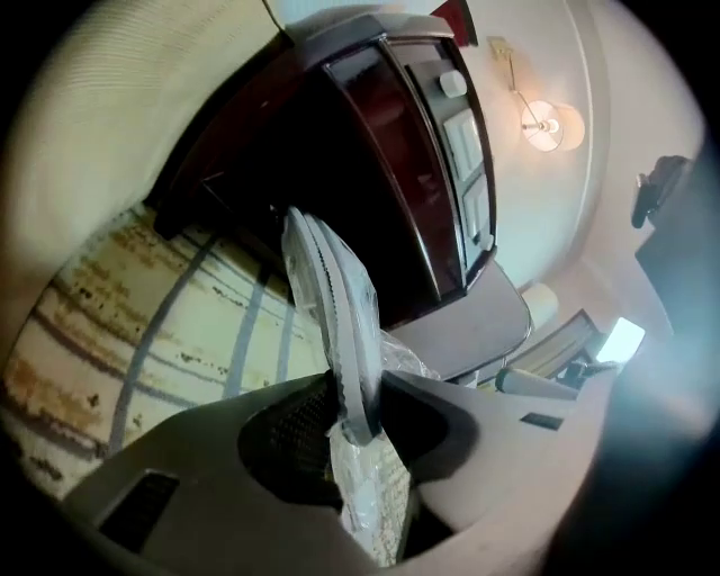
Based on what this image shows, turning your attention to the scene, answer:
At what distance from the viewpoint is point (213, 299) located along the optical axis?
0.22 m

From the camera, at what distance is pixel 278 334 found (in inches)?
12.14

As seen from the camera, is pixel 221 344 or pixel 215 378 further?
pixel 221 344

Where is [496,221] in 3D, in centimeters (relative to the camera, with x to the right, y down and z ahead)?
(32.0, -14.6, 31.5)

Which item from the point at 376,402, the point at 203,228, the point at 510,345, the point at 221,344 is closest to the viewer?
the point at 376,402

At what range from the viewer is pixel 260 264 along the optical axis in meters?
0.35

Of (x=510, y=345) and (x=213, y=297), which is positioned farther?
(x=510, y=345)

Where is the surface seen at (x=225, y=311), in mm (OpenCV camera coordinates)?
(-209, 42, 230)

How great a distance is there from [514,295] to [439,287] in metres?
0.51

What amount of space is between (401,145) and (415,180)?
47 millimetres

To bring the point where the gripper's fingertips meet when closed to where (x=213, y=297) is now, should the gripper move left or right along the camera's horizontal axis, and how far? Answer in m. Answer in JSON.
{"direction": "left", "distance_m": 0.233}

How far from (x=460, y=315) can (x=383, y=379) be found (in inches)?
27.44

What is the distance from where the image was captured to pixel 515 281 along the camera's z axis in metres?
1.36

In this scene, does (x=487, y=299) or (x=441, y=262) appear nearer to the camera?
(x=441, y=262)

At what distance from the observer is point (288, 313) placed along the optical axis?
362 millimetres

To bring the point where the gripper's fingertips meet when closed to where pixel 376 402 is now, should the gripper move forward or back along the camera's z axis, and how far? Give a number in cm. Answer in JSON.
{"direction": "back", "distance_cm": 2.4}

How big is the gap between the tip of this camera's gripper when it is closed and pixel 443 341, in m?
0.64

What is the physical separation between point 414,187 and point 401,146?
0.175ft

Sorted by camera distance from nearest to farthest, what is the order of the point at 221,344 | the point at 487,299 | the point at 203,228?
the point at 221,344, the point at 203,228, the point at 487,299

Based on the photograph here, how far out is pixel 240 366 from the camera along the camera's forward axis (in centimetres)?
21.0

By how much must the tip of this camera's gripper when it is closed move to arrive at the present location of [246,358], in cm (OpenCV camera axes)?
(-18.1, 6.2, 11.7)

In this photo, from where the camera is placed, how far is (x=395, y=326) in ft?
1.37

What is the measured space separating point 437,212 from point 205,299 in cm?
36.7

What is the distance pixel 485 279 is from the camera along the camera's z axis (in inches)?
26.38

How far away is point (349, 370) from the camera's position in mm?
86

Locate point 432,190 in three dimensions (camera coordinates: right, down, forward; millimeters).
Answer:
(100, -125, 200)

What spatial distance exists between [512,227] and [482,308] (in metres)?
0.77
